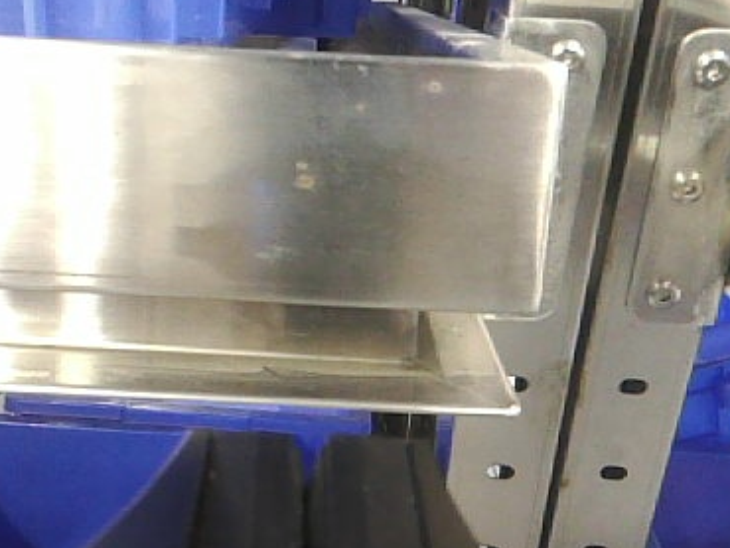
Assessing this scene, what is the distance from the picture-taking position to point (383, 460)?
0.11 meters

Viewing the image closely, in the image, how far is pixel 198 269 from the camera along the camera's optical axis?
0.868 ft

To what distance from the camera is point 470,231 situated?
0.27 meters

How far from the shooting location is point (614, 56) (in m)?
0.38

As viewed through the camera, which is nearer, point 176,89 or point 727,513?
point 176,89

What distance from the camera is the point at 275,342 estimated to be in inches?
11.88

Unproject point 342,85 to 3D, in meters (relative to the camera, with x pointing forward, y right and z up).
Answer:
(0.251, -0.006, 0.048)

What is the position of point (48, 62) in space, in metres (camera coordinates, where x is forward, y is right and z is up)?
(0.241, -0.080, 0.054)

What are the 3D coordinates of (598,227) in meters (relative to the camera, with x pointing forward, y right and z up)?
(0.418, 0.097, 0.019)

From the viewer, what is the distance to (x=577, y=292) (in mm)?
430

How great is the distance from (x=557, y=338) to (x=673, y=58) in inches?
5.02

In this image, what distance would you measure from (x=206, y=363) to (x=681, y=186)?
0.21 metres

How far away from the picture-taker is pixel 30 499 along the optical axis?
35.91 inches

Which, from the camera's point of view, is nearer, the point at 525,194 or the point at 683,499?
the point at 525,194

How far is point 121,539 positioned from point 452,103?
18.6 cm

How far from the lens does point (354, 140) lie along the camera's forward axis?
25.6 cm

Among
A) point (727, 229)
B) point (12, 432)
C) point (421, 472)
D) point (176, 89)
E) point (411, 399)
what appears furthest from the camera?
point (12, 432)

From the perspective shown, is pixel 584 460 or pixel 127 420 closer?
pixel 584 460

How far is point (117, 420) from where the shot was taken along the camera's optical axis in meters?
0.91

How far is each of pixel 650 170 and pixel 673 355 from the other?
0.09 meters

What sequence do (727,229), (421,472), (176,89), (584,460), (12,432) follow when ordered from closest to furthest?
(421,472), (176,89), (727,229), (584,460), (12,432)

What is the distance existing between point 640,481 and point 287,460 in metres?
0.40
